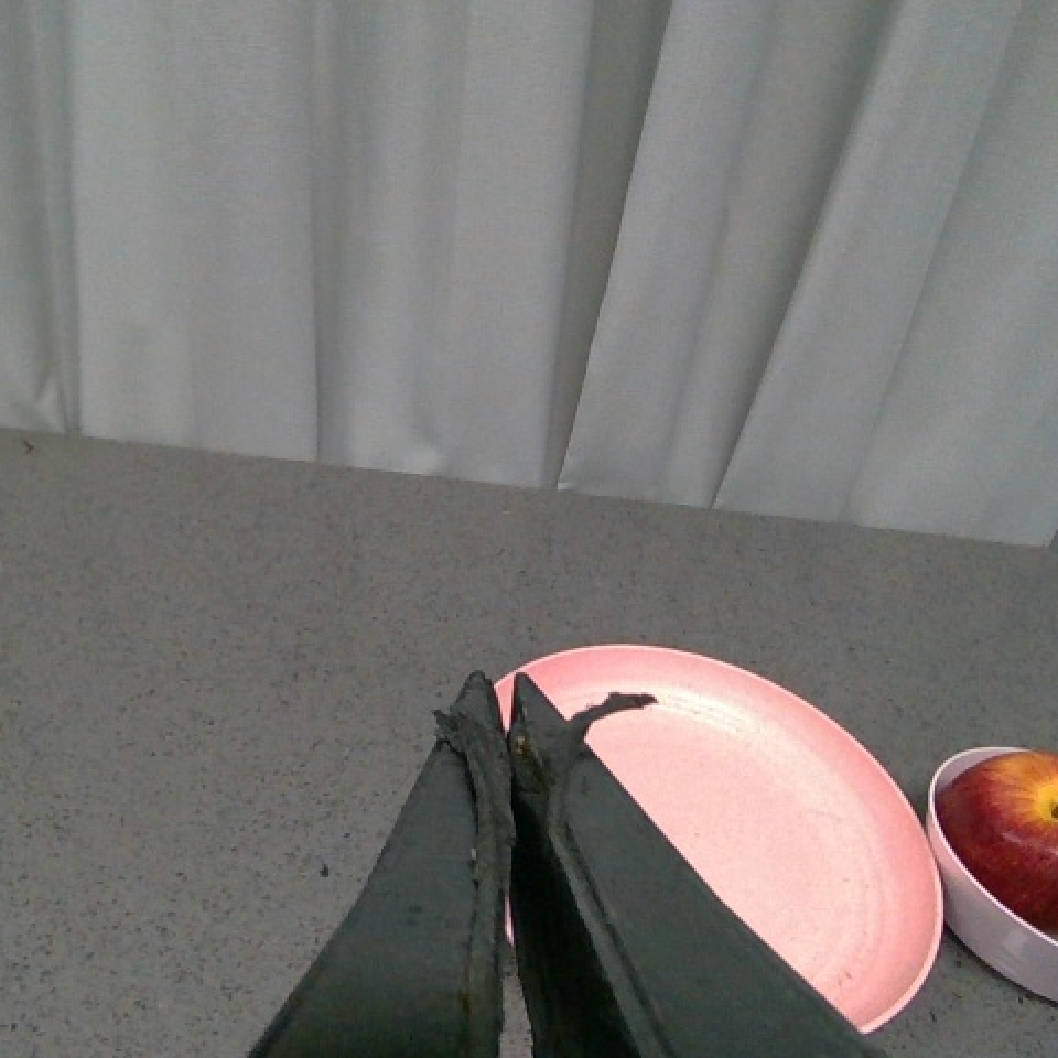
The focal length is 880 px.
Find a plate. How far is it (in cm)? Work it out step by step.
Pixel: (794, 825)
Opposite edges: (584, 648), (936, 952)
Size in pixels = √((936 - 584)² + (952 - 648)²) = 465 px
True size ≈ 21.6 cm
Distance from the camera = focal length × true size / size in pixels = 880 × 21.6 / 465 = 40.9 cm
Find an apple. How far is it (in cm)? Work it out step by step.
Pixel: (1026, 816)
Opposite edges: (1022, 752), (1022, 918)
Size in pixels = 918 - 752 = 166 px
True size ≈ 7.1 cm
Distance from the camera = focal length × true size / size in pixels = 880 × 7.1 / 166 = 37.6 cm
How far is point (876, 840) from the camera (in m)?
0.427
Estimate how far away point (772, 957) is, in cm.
6.3
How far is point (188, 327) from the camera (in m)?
0.689
